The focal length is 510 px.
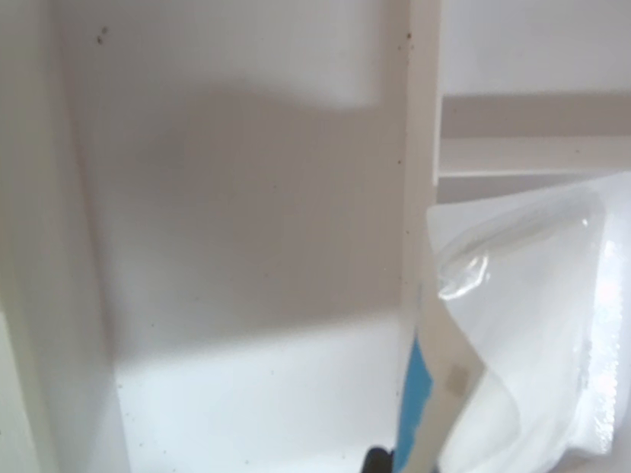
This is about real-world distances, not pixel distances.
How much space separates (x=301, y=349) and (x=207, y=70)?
0.065m

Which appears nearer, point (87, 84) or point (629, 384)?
point (87, 84)

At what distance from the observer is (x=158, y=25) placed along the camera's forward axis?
99mm

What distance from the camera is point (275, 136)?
10.6 cm

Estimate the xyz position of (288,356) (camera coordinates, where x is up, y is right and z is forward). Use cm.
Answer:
(-2.7, -0.5, 13.1)

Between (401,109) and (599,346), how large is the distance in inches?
3.26

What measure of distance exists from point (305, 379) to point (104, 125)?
7.2cm

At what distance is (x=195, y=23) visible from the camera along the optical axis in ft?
0.323

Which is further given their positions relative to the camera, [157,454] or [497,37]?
[157,454]

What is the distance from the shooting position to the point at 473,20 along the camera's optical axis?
97 millimetres

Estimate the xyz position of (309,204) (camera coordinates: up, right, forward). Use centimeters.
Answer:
(0.7, 0.0, 11.2)

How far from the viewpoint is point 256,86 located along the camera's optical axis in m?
0.102

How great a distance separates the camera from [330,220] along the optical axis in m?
0.114

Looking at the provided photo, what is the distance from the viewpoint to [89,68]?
0.102 metres

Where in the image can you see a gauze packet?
(511, 347)

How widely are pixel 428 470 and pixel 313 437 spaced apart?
0.220ft

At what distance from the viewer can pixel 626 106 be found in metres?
0.103

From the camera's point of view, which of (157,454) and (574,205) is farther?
(157,454)
